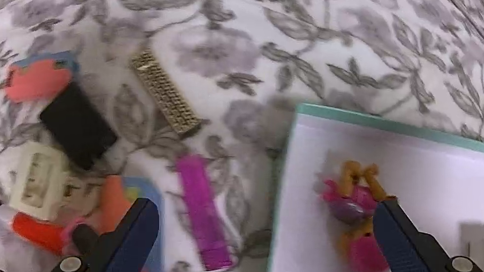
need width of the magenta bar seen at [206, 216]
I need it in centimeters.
approx. 2.1 cm
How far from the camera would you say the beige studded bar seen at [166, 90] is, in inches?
approx. 8.8 in
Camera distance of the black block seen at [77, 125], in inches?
approx. 7.3 in
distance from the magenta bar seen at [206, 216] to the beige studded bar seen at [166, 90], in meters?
approx. 0.098 m
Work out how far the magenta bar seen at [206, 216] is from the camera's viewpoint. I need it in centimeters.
approx. 19.5 cm
